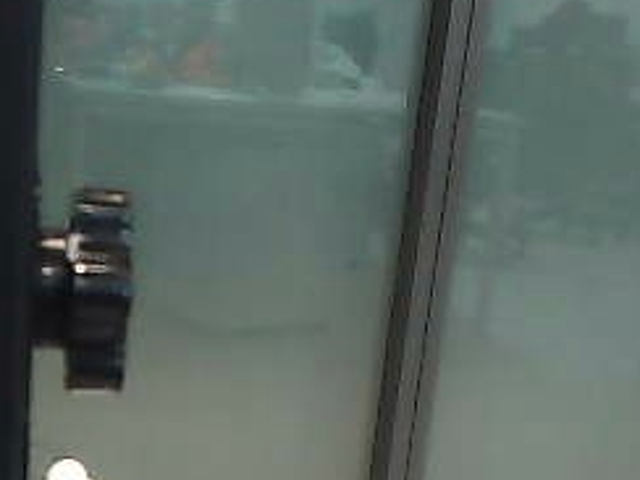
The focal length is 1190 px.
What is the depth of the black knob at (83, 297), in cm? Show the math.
Actual size ~ 2.1 cm
Opposite edges: (83, 190), (83, 389)
Apparent size = 389 - 190 = 199 px
Distance = focal length * actual size / apparent size = 1190 * 2.1 / 199 = 12.6 cm
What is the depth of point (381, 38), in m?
1.496
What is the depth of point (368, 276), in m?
1.605
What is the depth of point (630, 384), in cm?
170.1
